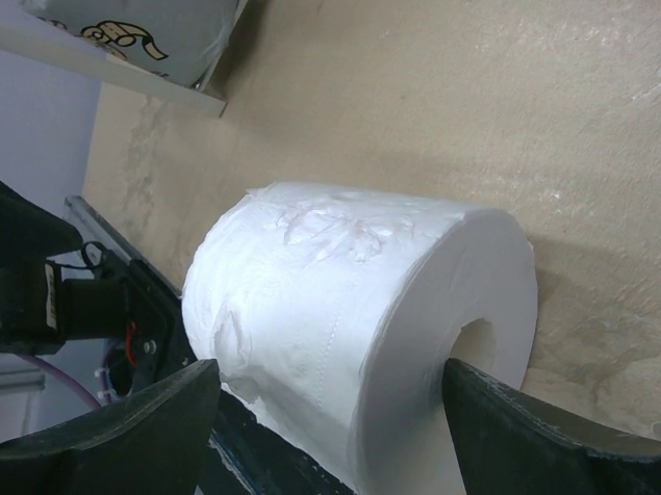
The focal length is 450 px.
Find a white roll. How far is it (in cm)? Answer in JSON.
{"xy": [346, 276], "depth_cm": 12.9}
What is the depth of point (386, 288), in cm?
12.1
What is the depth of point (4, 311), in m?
0.38
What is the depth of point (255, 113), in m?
0.36
